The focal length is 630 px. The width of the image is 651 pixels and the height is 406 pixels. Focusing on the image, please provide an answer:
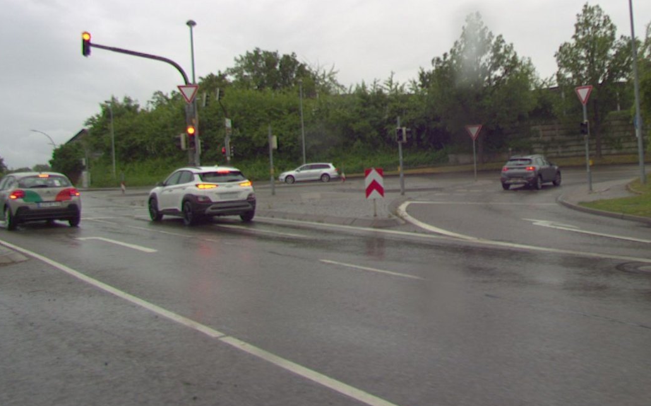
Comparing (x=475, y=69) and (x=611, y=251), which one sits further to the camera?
(x=475, y=69)

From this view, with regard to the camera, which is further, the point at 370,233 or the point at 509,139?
the point at 509,139

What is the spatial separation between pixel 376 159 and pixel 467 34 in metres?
14.1

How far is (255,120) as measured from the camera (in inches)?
2360

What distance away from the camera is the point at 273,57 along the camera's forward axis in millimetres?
73391

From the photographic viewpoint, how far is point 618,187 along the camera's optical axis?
23.5m

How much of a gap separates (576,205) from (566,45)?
35.0 meters

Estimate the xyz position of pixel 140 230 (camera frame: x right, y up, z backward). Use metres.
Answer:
(-4.78, -0.67, -17.62)

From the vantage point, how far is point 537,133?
5474 cm

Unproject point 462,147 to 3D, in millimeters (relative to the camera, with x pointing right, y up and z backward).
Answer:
(12302, 4791, -55337)

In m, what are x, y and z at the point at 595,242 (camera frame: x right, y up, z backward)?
(5.10, -0.75, -11.41)

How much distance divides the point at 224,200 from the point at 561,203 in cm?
1110

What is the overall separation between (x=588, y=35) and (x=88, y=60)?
41459 millimetres

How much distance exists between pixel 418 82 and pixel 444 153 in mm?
10155

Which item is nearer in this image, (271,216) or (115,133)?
(271,216)

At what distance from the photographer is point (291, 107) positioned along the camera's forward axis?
5976 cm

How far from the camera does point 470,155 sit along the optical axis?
180 feet

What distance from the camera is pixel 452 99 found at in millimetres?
47626

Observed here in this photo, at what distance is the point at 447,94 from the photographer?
47566 mm

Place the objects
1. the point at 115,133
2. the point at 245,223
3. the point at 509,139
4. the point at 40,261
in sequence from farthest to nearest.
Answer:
the point at 115,133 → the point at 509,139 → the point at 245,223 → the point at 40,261

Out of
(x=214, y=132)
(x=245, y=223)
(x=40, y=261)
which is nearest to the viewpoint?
(x=40, y=261)

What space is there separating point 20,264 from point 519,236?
9062mm

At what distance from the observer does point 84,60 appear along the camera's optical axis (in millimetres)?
24886
